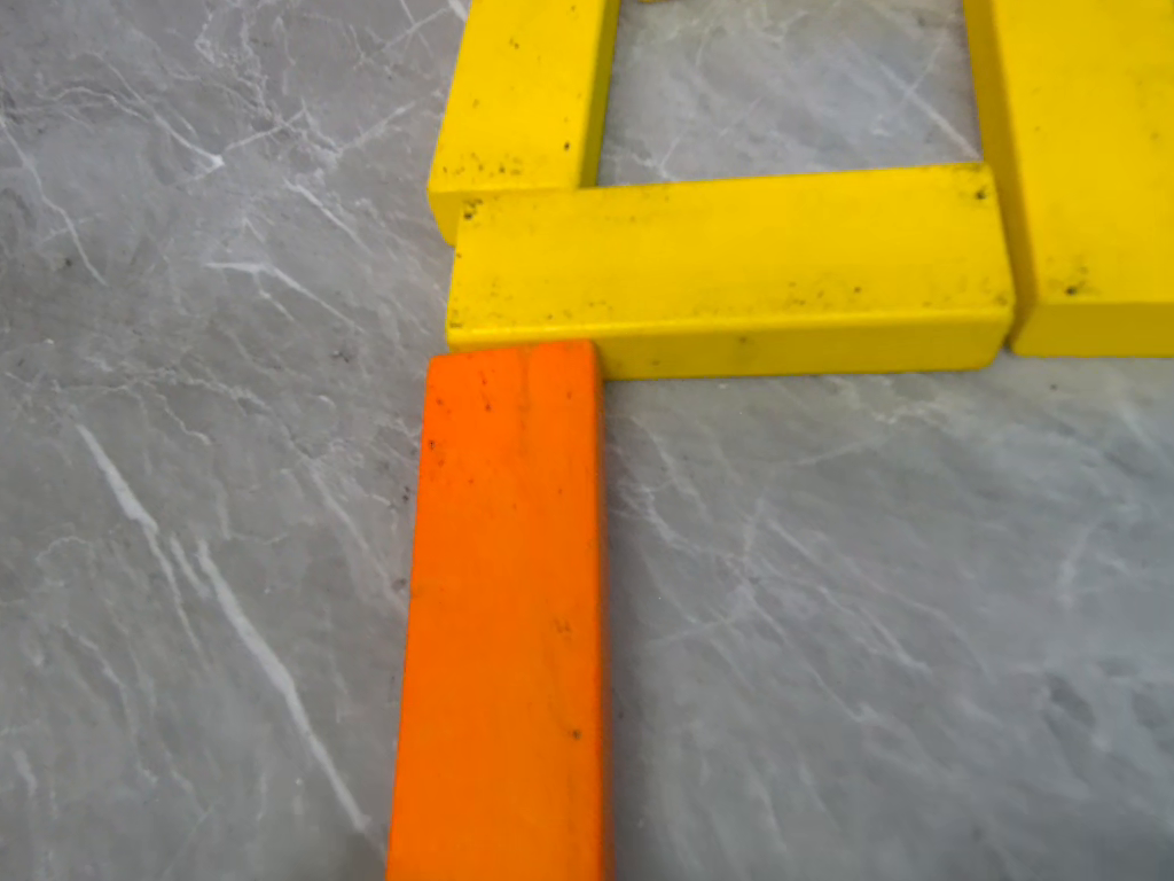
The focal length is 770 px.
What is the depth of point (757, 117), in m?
0.16
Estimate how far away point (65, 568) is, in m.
0.14
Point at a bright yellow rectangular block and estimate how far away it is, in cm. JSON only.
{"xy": [530, 82], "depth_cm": 15.1}
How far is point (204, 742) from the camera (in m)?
0.13
